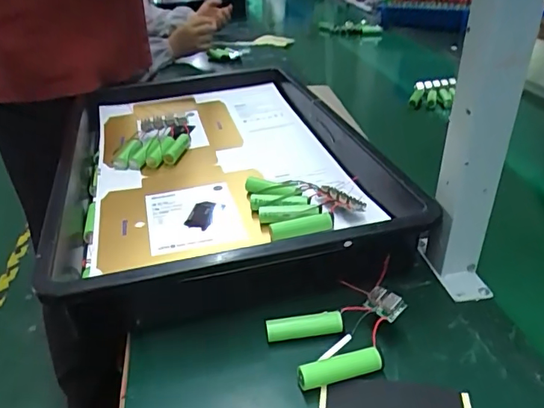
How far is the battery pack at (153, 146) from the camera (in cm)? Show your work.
Endpoints: (113, 154), (190, 144)
Real span ≈ 11.3 cm
Span in pixels = √((190 - 113)² + (154 - 144)²) = 78 px
Focal length ≈ 480 px
Depth = focal length × real span / span in pixels = 480 × 11.3 / 78 = 69.5 cm
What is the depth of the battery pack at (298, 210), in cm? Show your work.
Endpoints: (247, 196), (366, 206)
Real span ≈ 13.2 cm
Span in pixels = √((366 - 247)² + (206 - 196)²) = 119 px
Depth = focal length × real span / span in pixels = 480 × 13.2 / 119 = 53.2 cm
